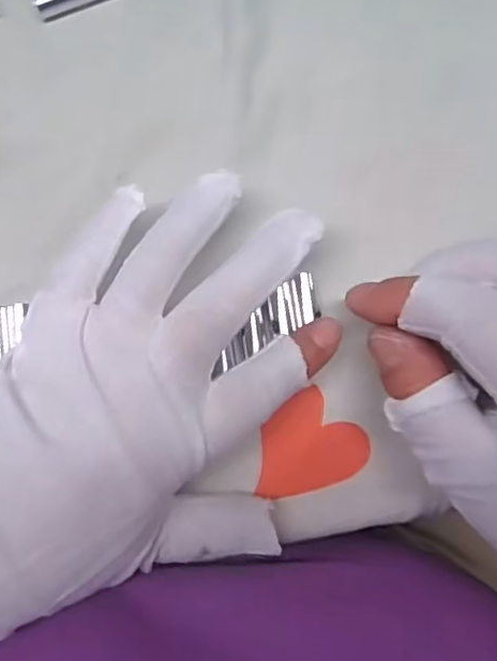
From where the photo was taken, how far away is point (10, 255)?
0.773ft

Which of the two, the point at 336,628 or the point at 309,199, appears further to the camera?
the point at 309,199

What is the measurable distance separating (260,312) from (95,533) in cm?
9.9

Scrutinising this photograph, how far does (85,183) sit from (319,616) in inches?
7.06

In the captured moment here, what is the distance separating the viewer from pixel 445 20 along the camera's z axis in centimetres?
24.5

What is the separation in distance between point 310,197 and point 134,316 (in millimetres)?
90

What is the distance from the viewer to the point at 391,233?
24.6 centimetres

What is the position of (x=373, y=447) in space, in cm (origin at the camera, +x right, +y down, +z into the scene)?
(4.5, 4.3, 24.3)

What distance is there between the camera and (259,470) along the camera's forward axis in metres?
0.241

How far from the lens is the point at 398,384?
21.3 centimetres

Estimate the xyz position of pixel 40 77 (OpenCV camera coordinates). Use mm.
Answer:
(-86, -104, 242)

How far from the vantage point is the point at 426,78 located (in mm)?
245

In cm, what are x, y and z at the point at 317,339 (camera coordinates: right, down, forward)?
(2.3, 0.3, 22.4)

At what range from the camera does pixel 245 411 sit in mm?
208

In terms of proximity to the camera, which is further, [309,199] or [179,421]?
[309,199]

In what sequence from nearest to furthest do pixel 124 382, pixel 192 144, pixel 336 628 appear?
pixel 124 382, pixel 336 628, pixel 192 144

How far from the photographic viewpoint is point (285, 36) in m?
0.241

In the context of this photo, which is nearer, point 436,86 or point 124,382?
point 124,382

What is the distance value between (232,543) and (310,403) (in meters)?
0.059

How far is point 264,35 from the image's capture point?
0.788ft

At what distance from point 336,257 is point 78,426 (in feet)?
0.386

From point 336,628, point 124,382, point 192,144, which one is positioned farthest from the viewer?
point 192,144
